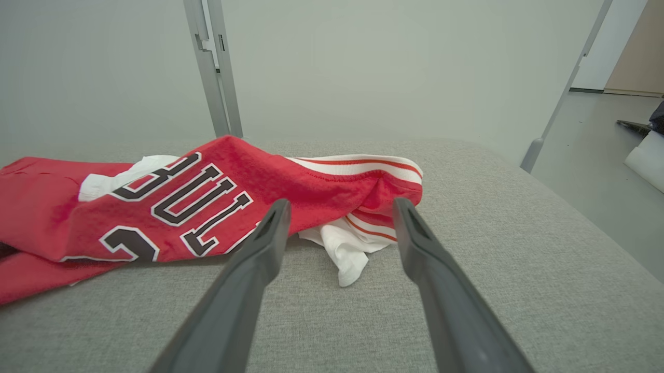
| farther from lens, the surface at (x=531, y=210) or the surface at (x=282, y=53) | The surface at (x=282, y=53). |
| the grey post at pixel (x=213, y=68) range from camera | 25.1 inches. |
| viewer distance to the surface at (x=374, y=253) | 9.0 inches. |
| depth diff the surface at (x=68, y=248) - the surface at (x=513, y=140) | -25.4 inches. |
